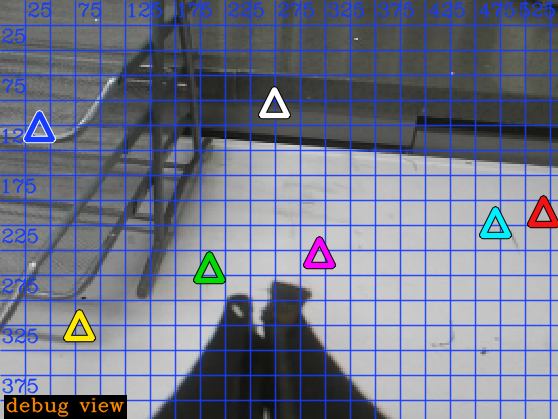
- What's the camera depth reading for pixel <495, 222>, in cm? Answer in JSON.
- {"result_cm": 59.9}
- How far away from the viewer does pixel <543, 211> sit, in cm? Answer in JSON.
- {"result_cm": 62.1}
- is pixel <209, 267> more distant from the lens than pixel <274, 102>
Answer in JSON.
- {"result": false}
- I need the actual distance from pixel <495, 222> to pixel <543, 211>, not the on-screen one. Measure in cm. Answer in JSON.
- {"result_cm": 6.3}
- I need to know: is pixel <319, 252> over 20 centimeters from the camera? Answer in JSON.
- {"result": true}
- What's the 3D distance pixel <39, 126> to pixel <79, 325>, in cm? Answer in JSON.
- {"result_cm": 16.2}
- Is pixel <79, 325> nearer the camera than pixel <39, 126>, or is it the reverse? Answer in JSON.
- {"result": "pixel <39, 126>"}
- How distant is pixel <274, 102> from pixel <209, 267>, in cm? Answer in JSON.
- {"result_cm": 25.6}
